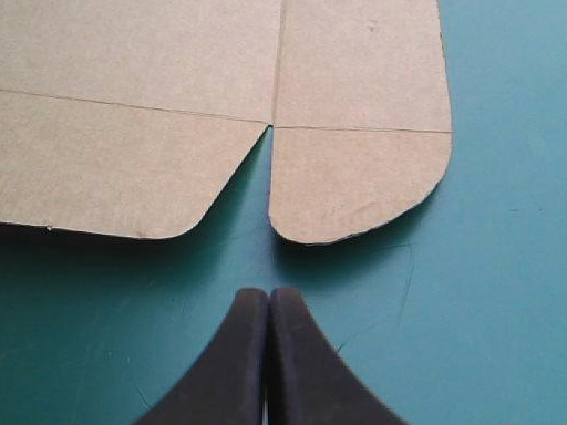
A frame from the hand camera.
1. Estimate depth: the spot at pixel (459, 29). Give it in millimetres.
About 342 millimetres.
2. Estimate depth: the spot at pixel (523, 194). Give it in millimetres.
About 282 millimetres.
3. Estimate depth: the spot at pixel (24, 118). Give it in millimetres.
About 276 millimetres.
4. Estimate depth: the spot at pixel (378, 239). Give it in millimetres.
About 270 millimetres.
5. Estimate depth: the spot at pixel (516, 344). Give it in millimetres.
About 245 millimetres.
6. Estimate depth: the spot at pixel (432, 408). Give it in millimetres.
About 232 millimetres.
